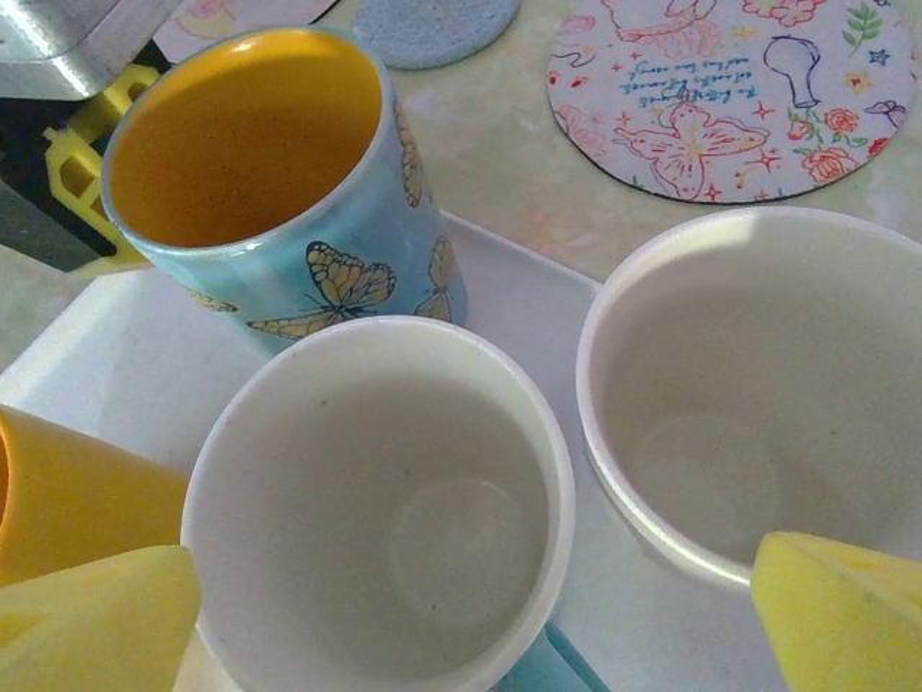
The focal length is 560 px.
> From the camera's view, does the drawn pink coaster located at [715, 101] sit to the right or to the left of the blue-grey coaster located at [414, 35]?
right
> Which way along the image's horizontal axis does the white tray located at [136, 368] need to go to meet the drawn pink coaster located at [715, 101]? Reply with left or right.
right
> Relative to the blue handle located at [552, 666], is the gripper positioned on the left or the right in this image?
left
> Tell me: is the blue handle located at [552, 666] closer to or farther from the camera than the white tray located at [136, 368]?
closer
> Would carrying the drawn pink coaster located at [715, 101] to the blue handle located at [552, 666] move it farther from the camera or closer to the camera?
closer
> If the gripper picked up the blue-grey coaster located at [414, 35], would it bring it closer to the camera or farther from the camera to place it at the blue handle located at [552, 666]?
closer
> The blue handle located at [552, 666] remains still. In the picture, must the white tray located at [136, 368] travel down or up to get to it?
down
